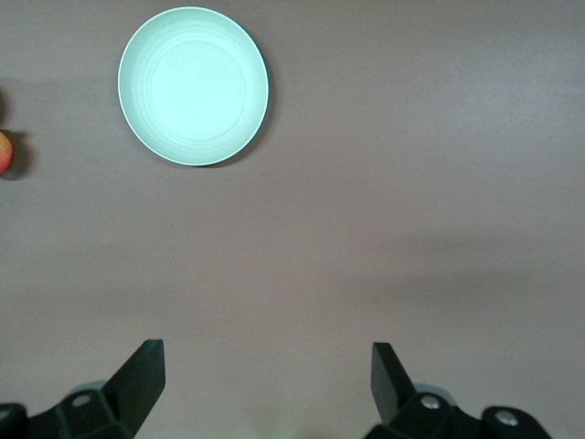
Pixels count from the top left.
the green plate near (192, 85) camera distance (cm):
54.7
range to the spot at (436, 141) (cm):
55.9
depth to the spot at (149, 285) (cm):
61.2
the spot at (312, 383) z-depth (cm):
64.1
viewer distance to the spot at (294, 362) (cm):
63.4
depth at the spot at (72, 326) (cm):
62.8
